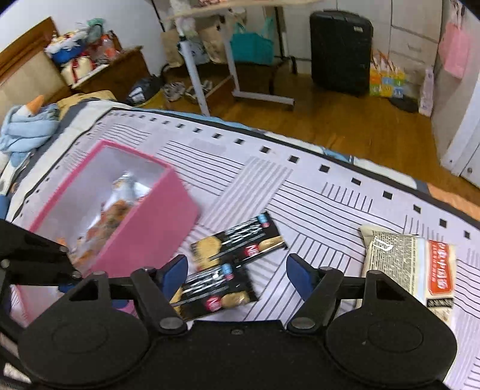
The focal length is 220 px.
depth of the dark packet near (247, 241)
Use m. 0.274 meters from the camera.
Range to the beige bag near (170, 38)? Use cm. 127.6 centimeters from the camera.
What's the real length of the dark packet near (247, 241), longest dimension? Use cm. I make the dark packet near (247, 241) about 11.4 centimeters.
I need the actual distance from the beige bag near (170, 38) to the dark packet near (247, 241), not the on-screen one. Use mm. That's roughly 1740 millimeters.
